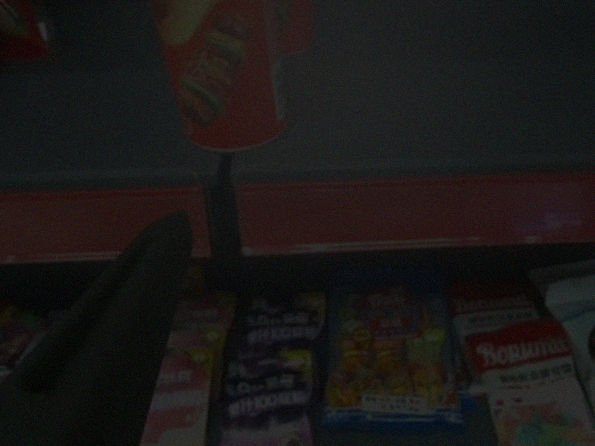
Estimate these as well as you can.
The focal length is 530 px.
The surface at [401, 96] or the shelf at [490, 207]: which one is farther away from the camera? The surface at [401, 96], I'd say.
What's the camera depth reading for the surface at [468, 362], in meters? 0.631 m from the camera.
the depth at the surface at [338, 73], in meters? Depth: 0.394 m.
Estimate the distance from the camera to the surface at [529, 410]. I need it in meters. Looks like 0.580 m.
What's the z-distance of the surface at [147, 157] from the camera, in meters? 0.322 m.
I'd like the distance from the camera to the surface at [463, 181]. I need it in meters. About 0.289 m.
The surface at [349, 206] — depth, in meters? Around 0.297 m.
